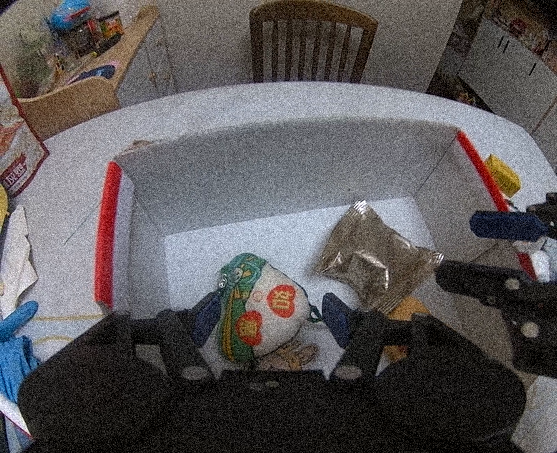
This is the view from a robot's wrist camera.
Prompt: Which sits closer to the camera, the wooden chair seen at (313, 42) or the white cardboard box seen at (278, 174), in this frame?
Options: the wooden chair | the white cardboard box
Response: the white cardboard box

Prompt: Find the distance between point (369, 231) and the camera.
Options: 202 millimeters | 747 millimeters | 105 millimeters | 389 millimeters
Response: 202 millimeters

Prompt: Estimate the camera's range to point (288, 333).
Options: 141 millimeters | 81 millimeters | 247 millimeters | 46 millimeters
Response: 141 millimeters

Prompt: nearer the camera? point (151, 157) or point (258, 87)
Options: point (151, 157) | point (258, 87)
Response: point (151, 157)

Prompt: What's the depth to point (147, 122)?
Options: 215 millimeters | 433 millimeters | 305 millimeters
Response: 305 millimeters

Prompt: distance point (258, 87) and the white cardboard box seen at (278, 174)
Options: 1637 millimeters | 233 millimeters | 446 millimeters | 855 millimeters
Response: 233 millimeters

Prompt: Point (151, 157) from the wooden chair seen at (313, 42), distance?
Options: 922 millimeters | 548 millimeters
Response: 922 millimeters

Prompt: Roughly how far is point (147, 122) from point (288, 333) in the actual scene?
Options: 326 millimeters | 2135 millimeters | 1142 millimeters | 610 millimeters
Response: 326 millimeters

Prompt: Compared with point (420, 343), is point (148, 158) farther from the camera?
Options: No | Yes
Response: Yes

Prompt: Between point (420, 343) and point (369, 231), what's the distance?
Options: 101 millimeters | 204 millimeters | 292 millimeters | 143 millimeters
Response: 143 millimeters

